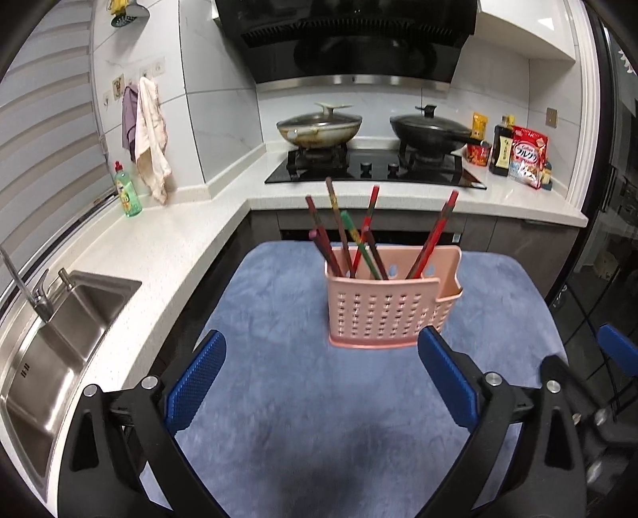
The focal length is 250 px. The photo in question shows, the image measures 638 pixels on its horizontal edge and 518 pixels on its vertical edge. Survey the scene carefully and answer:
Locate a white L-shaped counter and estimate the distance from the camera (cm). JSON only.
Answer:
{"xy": [168, 247], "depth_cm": 51.7}

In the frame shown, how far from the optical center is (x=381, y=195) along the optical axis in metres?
0.65

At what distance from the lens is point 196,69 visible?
517 millimetres

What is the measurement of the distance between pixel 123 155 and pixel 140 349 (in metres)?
0.74

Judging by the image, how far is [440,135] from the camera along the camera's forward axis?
0.66 meters

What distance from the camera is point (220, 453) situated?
226 mm

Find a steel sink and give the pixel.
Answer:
(60, 339)

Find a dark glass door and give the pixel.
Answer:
(614, 239)

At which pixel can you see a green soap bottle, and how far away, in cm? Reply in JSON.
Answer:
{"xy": [128, 191], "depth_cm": 67.4}

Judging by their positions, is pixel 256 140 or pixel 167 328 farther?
pixel 256 140

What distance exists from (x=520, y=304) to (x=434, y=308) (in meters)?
0.28

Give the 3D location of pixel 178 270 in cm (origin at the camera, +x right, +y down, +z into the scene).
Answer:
(-29.0, 2.5, 44.5)

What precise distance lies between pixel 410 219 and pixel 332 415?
578 mm

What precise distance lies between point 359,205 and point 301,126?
1.093ft

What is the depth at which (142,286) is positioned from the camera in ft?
1.34

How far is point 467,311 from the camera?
38.7cm

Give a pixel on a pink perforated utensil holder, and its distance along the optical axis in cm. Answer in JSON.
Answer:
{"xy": [383, 315], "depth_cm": 30.5}

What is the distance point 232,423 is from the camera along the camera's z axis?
263 mm

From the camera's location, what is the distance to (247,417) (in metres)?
0.27

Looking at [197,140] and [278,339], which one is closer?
[278,339]

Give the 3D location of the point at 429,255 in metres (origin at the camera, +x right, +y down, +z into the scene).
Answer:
(0.141, -0.004, 0.295)

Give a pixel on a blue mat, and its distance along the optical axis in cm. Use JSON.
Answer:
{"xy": [319, 399], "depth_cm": 29.5}
